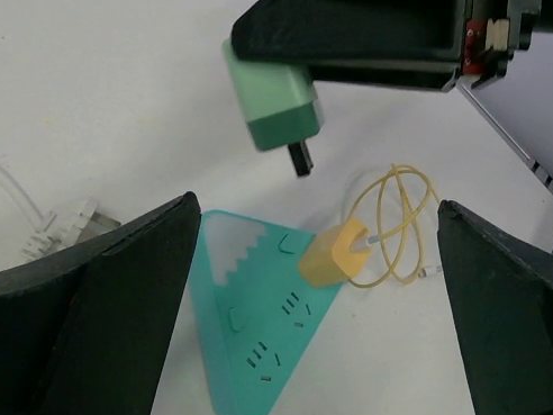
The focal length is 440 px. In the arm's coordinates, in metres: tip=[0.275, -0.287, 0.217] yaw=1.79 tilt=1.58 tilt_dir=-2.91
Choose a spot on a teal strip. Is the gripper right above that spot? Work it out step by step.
Teal strip: at (253, 333)
Spot straight below the gripper: (175, 357)
Offset right in the image ≈ 0.038 m
Offset up in the image ≈ 0.012 m
Image right, in the arm's axes = (cos(yaw), sin(yaw)) = (cos(1.79), sin(1.79)) = (-0.217, 0.976)
Image up, in the arm's axes = (-sin(yaw), cos(yaw)) = (-0.976, -0.217)
Move = offset right * image right + offset up * image up = 0.038 * (-0.217, 0.976) + 0.012 * (-0.976, -0.217) = (-0.020, 0.034) m
New position = tip + move = (0.275, -0.287) + (-0.020, 0.034) = (0.255, -0.253) m
Distance to move = sqrt((-0.020)^2 + 0.034^2) = 0.039 m
Lined up (within 0.02 m)? 0.039 >= 0.02, so no
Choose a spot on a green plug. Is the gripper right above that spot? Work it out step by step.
Green plug: at (278, 107)
Spot straight below the gripper: (175, 357)
Offset right in the image ≈ -0.019 m (as if seen from straight overhead; perspective puts the point's pixel right of the landing spot)
Offset up in the image ≈ 0.040 m
Image right, in the arm's axes = (cos(yaw), sin(yaw)) = (cos(1.79), sin(1.79)) = (-0.217, 0.976)
Image up, in the arm's axes = (-sin(yaw), cos(yaw)) = (-0.976, -0.217)
Move = offset right * image right + offset up * image up = -0.019 * (-0.217, 0.976) + 0.040 * (-0.976, -0.217) = (-0.035, -0.027) m
New position = tip + move = (0.275, -0.287) + (-0.035, -0.027) = (0.240, -0.314) m
Distance to move = sqrt((-0.035)^2 + (-0.027)^2) = 0.044 m
Lined up (within 0.02 m)? 0.044 >= 0.02, so no
